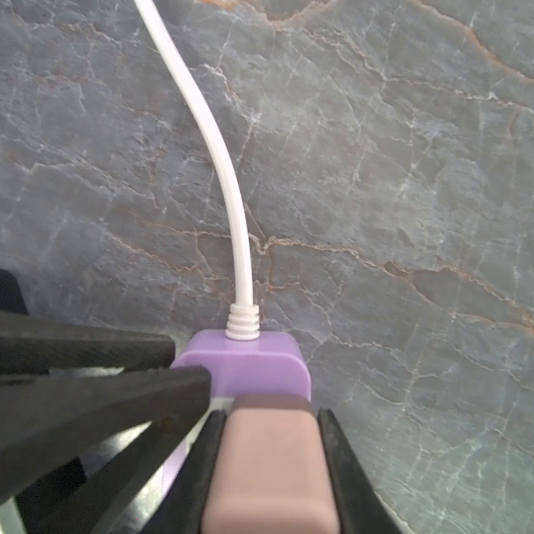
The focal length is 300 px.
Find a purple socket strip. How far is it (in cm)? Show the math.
Location: (261, 366)
Edges: (173, 362), (306, 366)
Span in the image = √((306 − 173)² + (366 − 362)²) = 133 px
Real span ≈ 4.5 cm
Depth = focal length × real span ÷ span in the image = 300 × 4.5 ÷ 133 = 10.2 cm
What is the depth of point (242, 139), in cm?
13.4
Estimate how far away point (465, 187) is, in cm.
13.6
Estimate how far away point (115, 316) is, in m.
0.130
